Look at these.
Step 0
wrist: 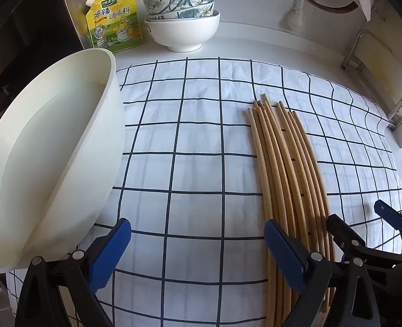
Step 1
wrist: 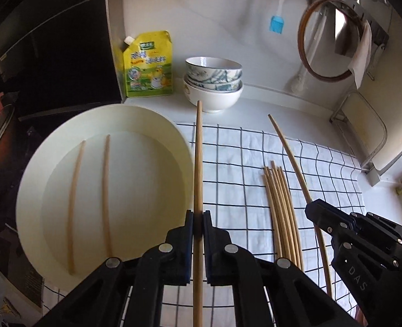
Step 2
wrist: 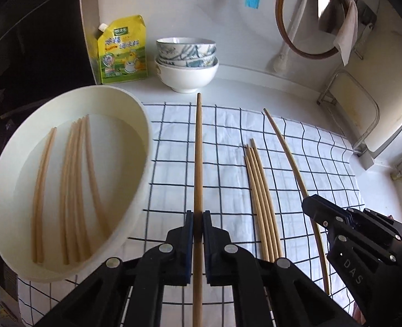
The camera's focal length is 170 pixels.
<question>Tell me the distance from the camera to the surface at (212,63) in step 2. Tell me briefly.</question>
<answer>That's 30.5cm.</answer>
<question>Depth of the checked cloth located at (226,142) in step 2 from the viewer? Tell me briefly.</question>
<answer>I'd estimate 28.5cm.</answer>
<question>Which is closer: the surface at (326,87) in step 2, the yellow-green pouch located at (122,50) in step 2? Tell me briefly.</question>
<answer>The yellow-green pouch located at (122,50) in step 2, I think.</answer>
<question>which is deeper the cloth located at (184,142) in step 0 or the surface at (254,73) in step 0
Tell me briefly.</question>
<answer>That's the surface at (254,73) in step 0.</answer>
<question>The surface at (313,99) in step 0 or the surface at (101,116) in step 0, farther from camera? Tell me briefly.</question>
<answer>The surface at (313,99) in step 0 is further.</answer>
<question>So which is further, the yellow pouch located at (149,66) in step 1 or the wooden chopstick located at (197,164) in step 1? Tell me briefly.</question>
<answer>The yellow pouch is the farther one.</answer>
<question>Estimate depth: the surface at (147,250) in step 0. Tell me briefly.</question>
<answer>Its depth is about 12.5cm.</answer>
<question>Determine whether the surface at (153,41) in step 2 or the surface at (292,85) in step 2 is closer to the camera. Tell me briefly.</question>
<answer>I'd say the surface at (153,41) in step 2.</answer>
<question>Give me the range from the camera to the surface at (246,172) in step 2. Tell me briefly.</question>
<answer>The depth is 25.6cm.</answer>
